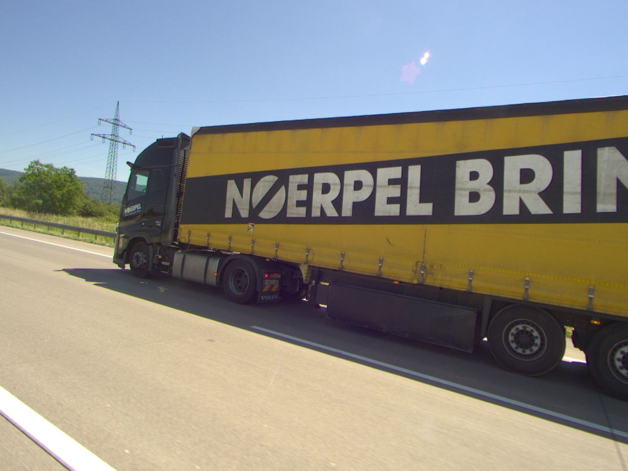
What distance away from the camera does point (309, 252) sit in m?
7.73

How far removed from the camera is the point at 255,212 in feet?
28.1

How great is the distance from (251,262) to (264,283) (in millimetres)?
971

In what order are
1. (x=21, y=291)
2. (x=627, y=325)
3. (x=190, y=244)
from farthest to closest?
(x=190, y=244) → (x=21, y=291) → (x=627, y=325)

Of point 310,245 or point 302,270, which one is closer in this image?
point 310,245

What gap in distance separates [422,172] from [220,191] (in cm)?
479

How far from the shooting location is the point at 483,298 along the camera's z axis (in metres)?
6.38

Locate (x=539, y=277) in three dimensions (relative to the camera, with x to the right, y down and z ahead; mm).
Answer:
(3256, 587, 5482)

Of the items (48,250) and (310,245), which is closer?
(310,245)

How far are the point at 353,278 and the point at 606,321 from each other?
414 centimetres

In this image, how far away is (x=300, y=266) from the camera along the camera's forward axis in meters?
7.85

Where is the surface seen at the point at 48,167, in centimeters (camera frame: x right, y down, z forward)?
(-3773, -927, 5675)

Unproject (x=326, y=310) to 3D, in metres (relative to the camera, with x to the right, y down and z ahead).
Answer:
(0.30, 1.75, 9.32)

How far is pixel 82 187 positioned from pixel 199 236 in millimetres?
58338

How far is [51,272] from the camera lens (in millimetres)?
10033

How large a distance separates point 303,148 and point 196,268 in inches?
157

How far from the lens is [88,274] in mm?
10443

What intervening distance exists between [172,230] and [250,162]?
2892 millimetres

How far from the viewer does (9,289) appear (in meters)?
7.31

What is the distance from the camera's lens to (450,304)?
6692 mm

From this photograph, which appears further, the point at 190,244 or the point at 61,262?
the point at 61,262

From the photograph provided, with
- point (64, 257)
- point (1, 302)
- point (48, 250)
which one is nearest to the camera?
point (1, 302)

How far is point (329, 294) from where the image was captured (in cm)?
952
